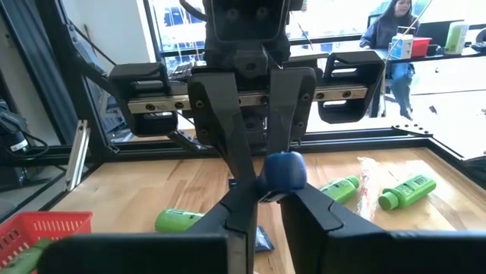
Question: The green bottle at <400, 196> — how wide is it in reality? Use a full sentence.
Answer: The width of the green bottle at <400, 196> is 1.2 in.

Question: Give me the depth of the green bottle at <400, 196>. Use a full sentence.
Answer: The estimated depth of the green bottle at <400, 196> from the camera is 13.8 in.

